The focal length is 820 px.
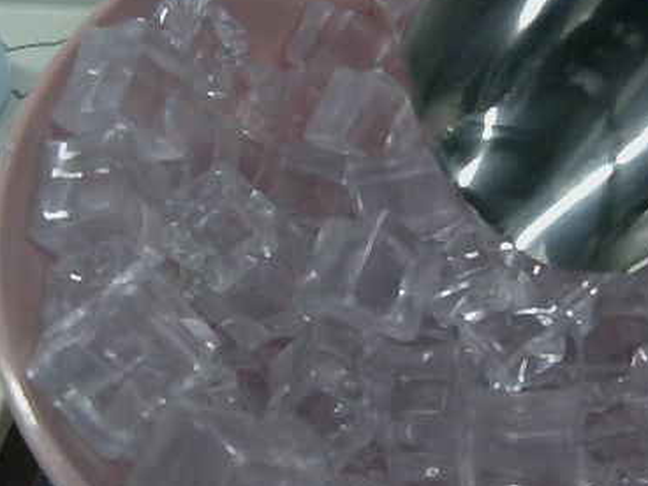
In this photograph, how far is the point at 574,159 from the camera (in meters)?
0.123

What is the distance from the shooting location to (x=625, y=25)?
114 millimetres

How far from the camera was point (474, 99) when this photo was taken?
0.425ft

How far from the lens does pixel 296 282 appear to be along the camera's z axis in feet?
0.629

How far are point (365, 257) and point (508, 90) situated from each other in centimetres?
7.2

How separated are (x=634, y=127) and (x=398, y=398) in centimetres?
8.6

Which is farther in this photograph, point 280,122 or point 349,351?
point 280,122

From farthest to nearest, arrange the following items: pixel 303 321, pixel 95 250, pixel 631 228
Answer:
pixel 303 321
pixel 95 250
pixel 631 228

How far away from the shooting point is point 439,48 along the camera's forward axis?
133mm

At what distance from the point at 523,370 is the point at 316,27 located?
0.360 ft

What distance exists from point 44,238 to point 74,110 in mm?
32

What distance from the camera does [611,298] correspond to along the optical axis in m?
0.187

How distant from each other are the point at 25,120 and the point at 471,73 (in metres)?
0.097

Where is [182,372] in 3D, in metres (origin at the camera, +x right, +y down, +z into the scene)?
(-0.025, 0.023, 0.150)

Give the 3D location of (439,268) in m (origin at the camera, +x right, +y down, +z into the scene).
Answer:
(0.027, 0.006, 0.189)

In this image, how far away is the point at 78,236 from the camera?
16.7 cm

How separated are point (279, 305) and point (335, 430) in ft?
0.104

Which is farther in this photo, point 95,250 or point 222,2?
point 222,2

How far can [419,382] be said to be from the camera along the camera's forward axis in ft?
0.596

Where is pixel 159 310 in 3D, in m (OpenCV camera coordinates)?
(-0.029, 0.012, 0.150)

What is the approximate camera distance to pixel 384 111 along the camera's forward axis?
0.211 meters

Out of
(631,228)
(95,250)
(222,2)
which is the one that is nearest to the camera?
(631,228)

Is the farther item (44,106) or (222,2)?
(222,2)
